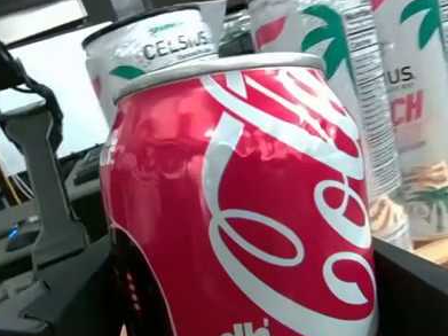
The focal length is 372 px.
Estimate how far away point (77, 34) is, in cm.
289.5
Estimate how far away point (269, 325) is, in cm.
7.0
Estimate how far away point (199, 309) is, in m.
0.07
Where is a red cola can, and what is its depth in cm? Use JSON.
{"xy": [243, 231], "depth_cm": 7.0}
